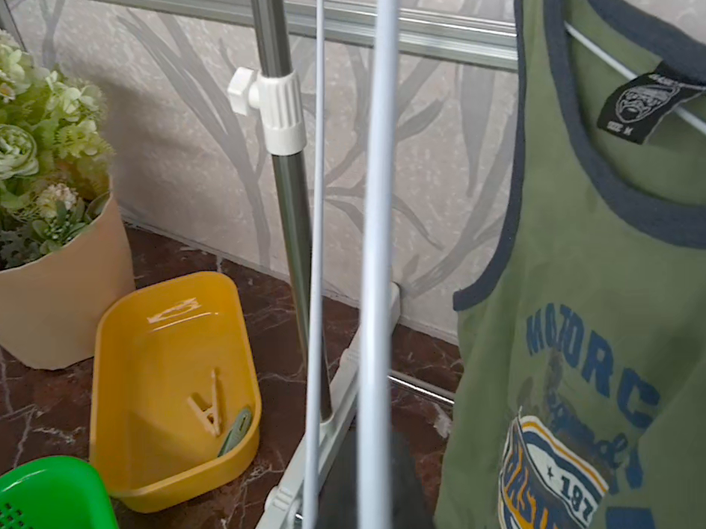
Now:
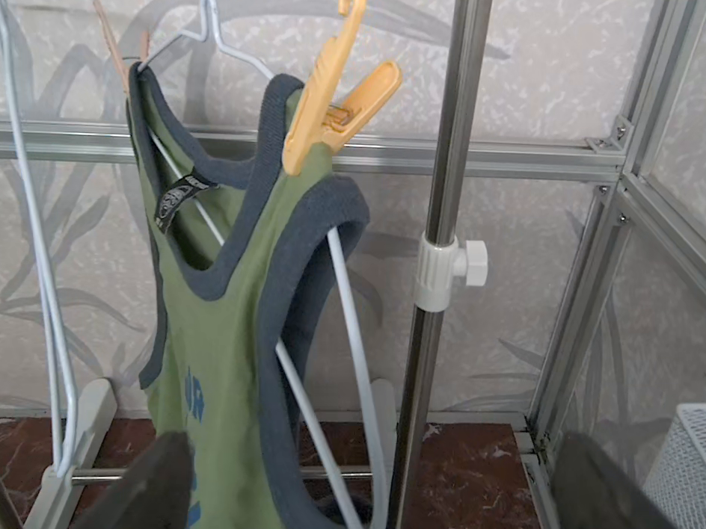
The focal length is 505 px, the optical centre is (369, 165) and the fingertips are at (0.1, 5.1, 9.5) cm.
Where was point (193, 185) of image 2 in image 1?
[674, 86]
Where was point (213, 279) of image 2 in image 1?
out of view
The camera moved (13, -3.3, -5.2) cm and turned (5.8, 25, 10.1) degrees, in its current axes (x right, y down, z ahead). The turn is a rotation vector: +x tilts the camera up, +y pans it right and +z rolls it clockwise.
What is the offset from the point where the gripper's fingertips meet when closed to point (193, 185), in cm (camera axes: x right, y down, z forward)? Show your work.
Same point in image 1: (674, 86)
Lens distortion: small
With the camera's turn undone = (674, 86) rotated by (-5.8, -25, -10.1) degrees = (411, 119)
Parallax in x = 411 - 193 = 218 px
Pixels from centre = 411 - 369 = 42 px
Depth = (focal length * move right - pixels from centre * move ahead) / parallax = (505 * 13 - 42 * (-5.2)) / 218 = (6565 - (-218.4)) / 218 = 6783.4 / 218 = 31.1 cm
Right of the camera = (x - centre x) * depth / focal length = (193 - 369) * 31.1 / 505 = -10.8 cm
Down from the camera = (y - centre y) * depth / focal length = (185 - 165) * 31.1 / 505 = 1.2 cm
Offset = (right, down, depth) - fingertips = (-10.8, 1.2, 31.1) - (0.1, 5.1, 9.5) = (-10.9, -3.9, 21.6) cm
If I closed now, would that point be between the fingertips? no
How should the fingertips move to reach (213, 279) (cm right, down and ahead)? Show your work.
Same point in image 1: out of view, so can't triangulate
Depth by eye ~ 26.0 cm
Right of the camera ~ -8.0 cm
Down from the camera ~ 5.5 cm
Offset = (right, down, depth) - fingertips = (-8.0, 5.5, 26.0) - (0.1, 5.1, 9.5) = (-8.1, 0.4, 16.5) cm
If I closed now, would that point be between the fingertips? no
